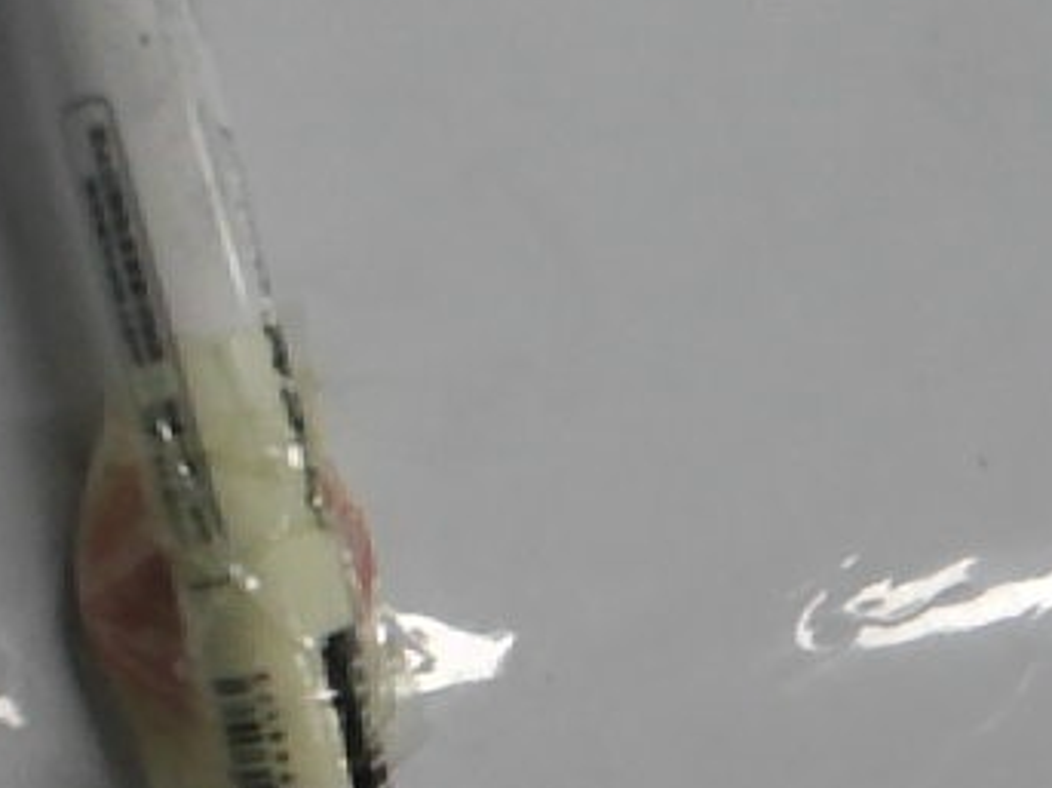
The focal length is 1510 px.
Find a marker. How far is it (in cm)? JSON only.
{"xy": [283, 642], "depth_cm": 14.1}
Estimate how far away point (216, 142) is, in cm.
14.4
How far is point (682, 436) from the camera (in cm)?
18.3
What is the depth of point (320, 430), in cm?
16.4
